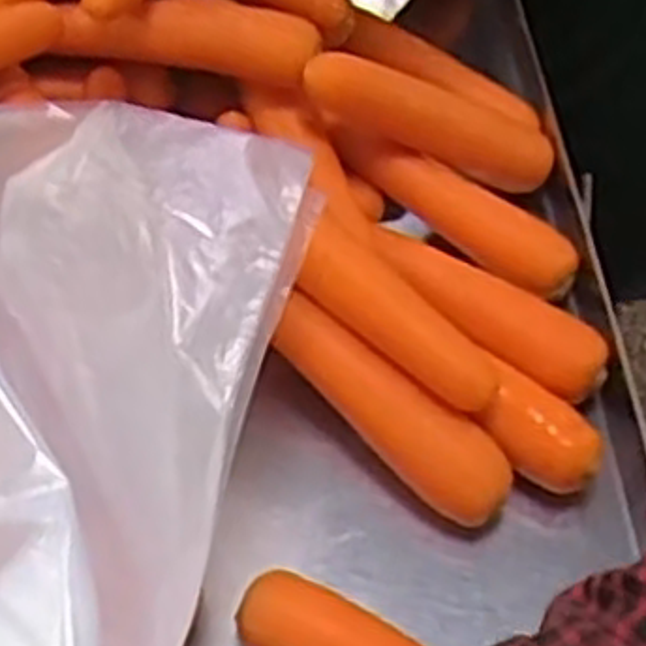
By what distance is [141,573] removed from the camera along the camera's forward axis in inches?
19.80

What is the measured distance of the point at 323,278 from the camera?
2.015ft

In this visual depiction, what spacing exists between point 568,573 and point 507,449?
6.6cm

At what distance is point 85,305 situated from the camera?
1.795 ft

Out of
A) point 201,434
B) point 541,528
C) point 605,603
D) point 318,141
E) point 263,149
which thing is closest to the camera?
point 605,603

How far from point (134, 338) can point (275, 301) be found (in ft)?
0.222

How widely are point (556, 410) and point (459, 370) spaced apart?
0.192 feet

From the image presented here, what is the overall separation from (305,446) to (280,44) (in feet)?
0.729

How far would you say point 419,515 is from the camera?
62.4 cm

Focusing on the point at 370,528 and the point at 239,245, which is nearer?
the point at 239,245

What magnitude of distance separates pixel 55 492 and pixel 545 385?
10.17 inches

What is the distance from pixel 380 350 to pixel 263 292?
128 millimetres

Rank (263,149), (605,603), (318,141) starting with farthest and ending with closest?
(318,141) → (263,149) → (605,603)

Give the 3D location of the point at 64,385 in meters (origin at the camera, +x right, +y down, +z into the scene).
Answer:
(-0.119, 0.029, 0.552)

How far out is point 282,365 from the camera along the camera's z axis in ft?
2.125

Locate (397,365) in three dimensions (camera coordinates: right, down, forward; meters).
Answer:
(0.037, 0.021, 0.609)

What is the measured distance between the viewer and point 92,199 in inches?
21.25

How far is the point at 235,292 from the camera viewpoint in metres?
0.499

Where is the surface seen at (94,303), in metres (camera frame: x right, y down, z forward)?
(-0.104, -0.009, 0.543)

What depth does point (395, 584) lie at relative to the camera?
23.54 inches

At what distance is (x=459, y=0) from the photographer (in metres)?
0.874

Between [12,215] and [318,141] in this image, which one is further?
[318,141]

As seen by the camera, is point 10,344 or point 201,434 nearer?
point 201,434
